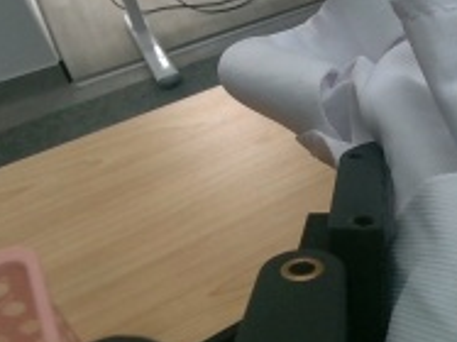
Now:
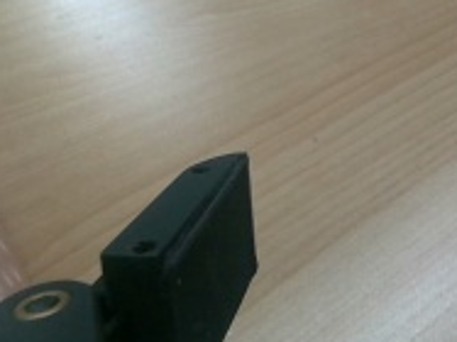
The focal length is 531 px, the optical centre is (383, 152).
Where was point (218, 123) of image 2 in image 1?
out of view
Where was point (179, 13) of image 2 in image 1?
hidden
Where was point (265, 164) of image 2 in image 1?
out of view
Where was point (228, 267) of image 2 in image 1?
on the gripper
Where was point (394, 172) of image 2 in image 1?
out of view
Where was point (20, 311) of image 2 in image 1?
on the gripper
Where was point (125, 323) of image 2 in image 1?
on the gripper
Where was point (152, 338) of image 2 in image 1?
on the gripper
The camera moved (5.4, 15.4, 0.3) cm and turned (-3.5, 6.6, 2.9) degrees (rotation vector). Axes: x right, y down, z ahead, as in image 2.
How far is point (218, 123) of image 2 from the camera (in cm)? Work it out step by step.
In image 1: out of view, so can't triangulate
Depth by eye ≈ 24.6 cm
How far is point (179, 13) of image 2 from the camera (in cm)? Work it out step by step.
In image 1: hidden, so can't triangulate
Depth by eye ≈ 31.5 cm
